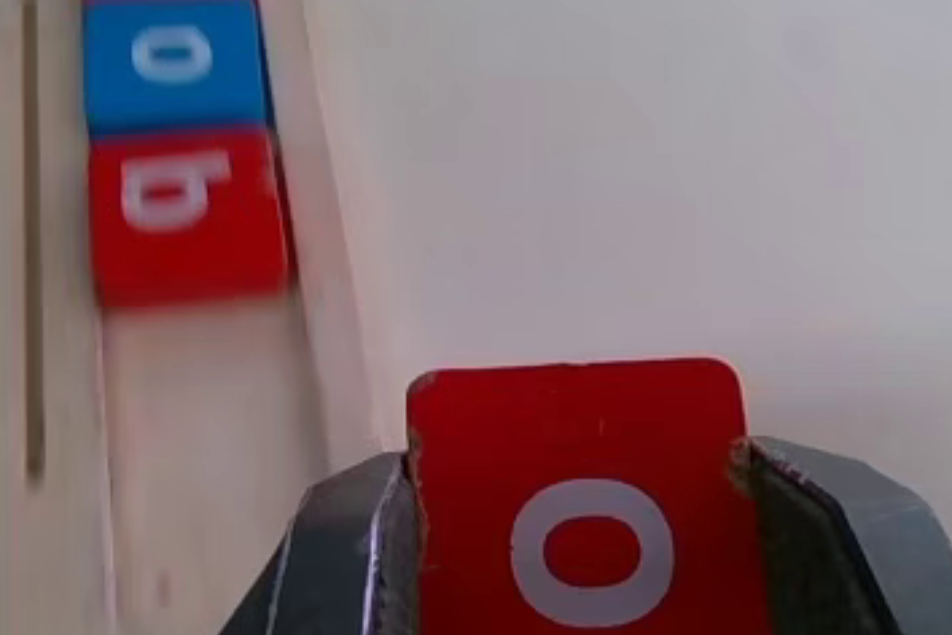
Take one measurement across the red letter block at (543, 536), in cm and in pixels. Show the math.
Real span ≈ 3.0 cm
Endpoints: (422, 543), (753, 525)
Apparent span = √((753 − 422)² + (543 − 525)²) = 331 px
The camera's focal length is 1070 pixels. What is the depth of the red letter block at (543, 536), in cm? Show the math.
Depth = focal length × real span ÷ apparent span = 1070 × 3.0 ÷ 331 = 9.7 cm
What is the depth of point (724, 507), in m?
0.096
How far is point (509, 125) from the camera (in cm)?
20.6
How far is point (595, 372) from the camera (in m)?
0.100
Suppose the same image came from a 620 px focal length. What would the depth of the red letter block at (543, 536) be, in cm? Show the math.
Depth = focal length × real span ÷ apparent span = 620 × 3.0 ÷ 331 = 5.6 cm
